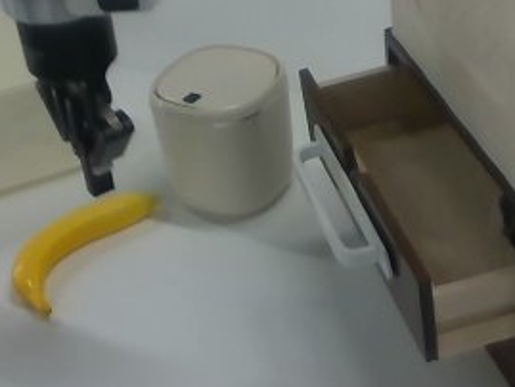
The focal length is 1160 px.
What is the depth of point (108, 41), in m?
0.909
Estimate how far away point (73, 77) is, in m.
0.902
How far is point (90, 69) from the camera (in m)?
0.904
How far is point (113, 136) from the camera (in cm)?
91.2
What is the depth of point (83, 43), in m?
0.892
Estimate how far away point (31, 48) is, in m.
0.897
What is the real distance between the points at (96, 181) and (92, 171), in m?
0.009
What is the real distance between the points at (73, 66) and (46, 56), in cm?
2.2
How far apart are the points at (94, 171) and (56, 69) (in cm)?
11.5
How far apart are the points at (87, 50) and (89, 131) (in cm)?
8.6
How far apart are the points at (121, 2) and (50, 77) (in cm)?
9.0
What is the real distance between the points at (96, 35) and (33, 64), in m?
0.056
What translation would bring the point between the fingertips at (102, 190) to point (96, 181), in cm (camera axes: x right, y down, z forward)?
-0.3, -0.9, -1.9
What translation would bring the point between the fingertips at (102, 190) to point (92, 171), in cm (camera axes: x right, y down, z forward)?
-0.5, -1.7, -2.2
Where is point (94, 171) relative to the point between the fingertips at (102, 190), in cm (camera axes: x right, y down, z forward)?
-0.3, -1.7, -2.5
